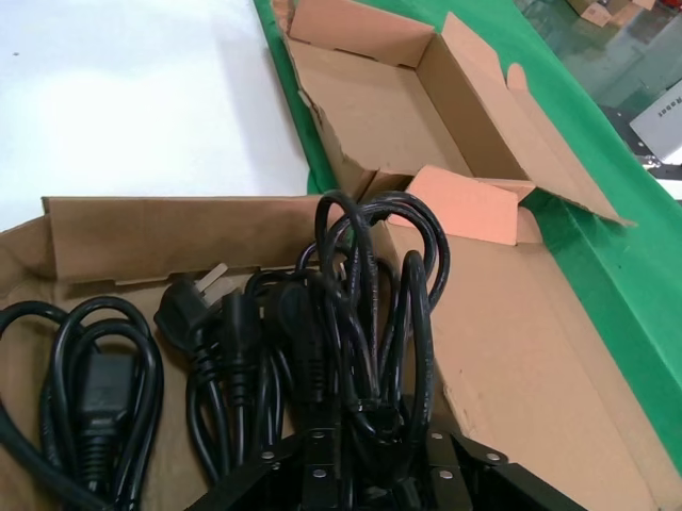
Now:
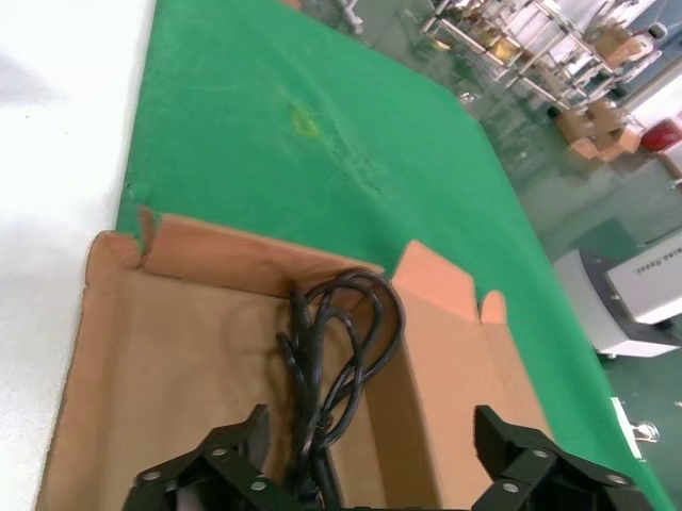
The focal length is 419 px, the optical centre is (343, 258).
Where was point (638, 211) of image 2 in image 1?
[662, 71]
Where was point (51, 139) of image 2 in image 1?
out of view
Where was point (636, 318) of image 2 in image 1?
[662, 160]
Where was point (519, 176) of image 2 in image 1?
hidden
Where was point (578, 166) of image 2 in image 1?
[591, 36]
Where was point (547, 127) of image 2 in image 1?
[553, 2]
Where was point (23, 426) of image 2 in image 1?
[263, 100]
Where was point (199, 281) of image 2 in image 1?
[321, 45]
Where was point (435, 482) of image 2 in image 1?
[492, 124]
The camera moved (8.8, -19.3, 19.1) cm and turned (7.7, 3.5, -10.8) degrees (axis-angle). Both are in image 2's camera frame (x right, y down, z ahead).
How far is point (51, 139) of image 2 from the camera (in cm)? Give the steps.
In image 1: out of view, so can't triangulate
Depth ~ 30.8 cm
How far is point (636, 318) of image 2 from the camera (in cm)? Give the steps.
In image 1: (662, 160)
Lens distortion: small
With the camera's turn undone = (662, 160) rotated by (-7.7, -3.5, 10.8) degrees = (627, 276)
Shift in y = 276 - 318 = -42 px
Pixels from centre = 276 - 258 = 18 px
Depth = (focal length * move down - pixels from centre * move ahead) / shift = (419 * (-19.3) - 18 * 19.1) / (-42) = (-8086.7 - 343.8) / (-42) = -8430.5 / (-42) = 200.7 cm
